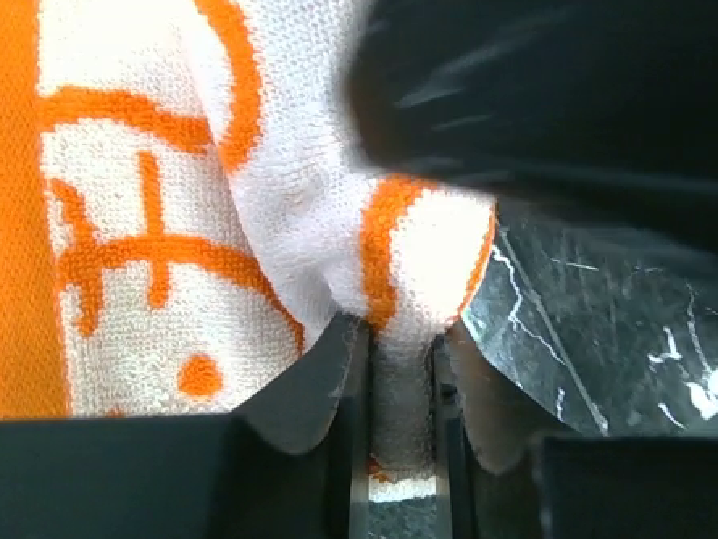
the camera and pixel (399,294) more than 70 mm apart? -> Yes
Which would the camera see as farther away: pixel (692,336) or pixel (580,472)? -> For pixel (692,336) versus pixel (580,472), the deeper object is pixel (692,336).
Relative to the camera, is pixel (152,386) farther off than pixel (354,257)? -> Yes
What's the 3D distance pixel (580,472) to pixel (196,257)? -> Going straight from pixel (580,472) to pixel (196,257) covers 114 mm.
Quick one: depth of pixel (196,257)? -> Pixel (196,257) lies at roughly 139 mm from the camera.
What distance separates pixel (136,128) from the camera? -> Pixel (136,128) is at a depth of 134 mm.
